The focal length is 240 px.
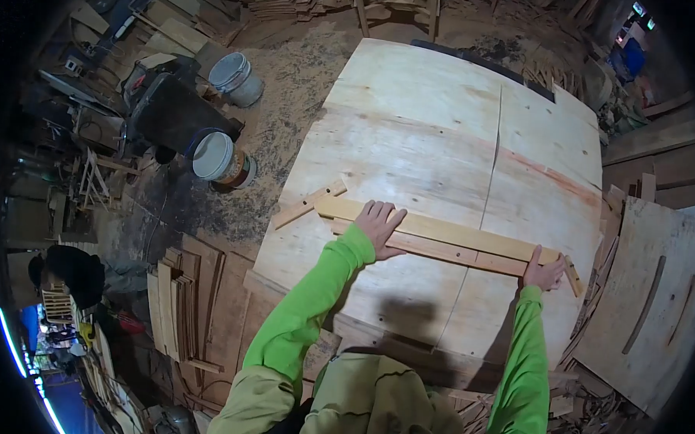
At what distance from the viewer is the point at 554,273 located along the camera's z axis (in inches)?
16.54

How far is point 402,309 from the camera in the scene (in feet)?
1.708

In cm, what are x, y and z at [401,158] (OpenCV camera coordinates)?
(13.6, -14.9, 57.9)

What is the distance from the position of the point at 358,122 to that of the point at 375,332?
0.538m

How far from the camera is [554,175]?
49.8 cm

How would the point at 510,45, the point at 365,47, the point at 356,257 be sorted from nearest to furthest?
1. the point at 356,257
2. the point at 365,47
3. the point at 510,45

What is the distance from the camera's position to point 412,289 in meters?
0.526

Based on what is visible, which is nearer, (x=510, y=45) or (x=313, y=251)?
(x=313, y=251)

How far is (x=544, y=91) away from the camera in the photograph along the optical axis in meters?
0.545

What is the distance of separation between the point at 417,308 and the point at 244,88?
6.013ft

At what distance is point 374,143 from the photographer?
589 millimetres

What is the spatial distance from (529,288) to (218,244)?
1.716 metres

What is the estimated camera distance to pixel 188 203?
1591mm

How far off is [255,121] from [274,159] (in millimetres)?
406

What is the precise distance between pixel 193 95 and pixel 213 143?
1.137ft

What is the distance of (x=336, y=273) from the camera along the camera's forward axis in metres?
0.429

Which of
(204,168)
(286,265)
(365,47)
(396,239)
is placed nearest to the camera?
(396,239)

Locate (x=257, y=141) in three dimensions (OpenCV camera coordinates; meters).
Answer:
(-0.644, -0.540, 1.549)

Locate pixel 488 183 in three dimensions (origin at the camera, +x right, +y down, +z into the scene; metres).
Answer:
(0.360, -0.087, 0.528)

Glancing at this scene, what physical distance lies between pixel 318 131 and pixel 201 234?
55.08 inches

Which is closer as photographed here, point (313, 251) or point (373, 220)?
point (373, 220)

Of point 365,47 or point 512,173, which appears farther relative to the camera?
point 365,47

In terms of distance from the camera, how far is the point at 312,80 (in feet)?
5.159
